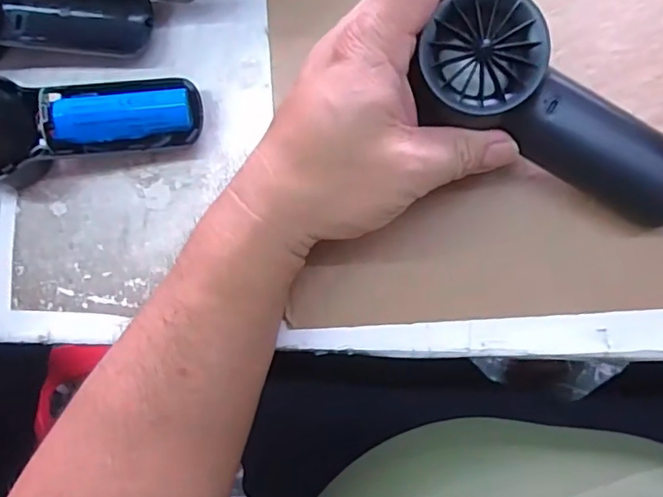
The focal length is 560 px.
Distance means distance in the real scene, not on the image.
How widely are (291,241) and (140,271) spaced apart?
118mm

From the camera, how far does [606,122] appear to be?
10.52 inches

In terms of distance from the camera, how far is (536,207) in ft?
0.98

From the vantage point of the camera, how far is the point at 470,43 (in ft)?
0.83

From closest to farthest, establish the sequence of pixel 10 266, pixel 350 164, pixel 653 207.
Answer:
pixel 350 164 → pixel 653 207 → pixel 10 266

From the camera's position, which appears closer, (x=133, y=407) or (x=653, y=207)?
(x=133, y=407)

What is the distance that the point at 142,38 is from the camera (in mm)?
336

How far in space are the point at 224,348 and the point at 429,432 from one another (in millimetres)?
179

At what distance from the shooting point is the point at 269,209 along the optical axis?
25.5cm

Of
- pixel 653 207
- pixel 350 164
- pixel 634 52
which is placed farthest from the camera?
pixel 634 52

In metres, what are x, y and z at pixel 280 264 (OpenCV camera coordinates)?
(-0.024, 0.008, 0.266)

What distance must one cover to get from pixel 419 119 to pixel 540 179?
8.1 cm

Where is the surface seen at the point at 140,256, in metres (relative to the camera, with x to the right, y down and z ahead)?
(-0.114, 0.005, 0.331)

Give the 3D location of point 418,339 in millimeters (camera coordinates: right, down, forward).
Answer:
(47, 50, 302)

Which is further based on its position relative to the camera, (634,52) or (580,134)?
(634,52)

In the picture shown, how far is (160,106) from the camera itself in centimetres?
31.1

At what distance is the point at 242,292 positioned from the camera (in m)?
0.26

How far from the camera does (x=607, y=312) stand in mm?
291

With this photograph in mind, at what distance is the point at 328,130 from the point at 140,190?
0.483 ft

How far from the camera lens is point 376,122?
242 millimetres

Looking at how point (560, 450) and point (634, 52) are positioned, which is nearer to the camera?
point (634, 52)

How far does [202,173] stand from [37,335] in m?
0.14

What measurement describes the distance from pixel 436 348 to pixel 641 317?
0.10 meters
